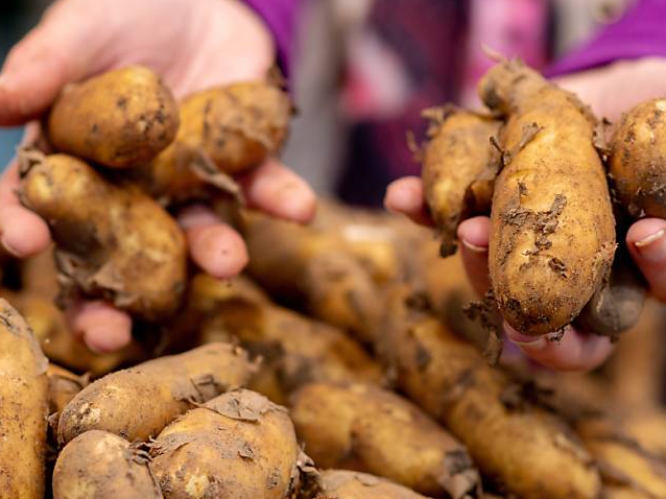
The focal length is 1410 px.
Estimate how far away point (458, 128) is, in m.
0.580
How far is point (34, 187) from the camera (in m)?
0.591
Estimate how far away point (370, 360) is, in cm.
66.2
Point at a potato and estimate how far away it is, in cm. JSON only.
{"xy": [546, 202], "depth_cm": 51.2}
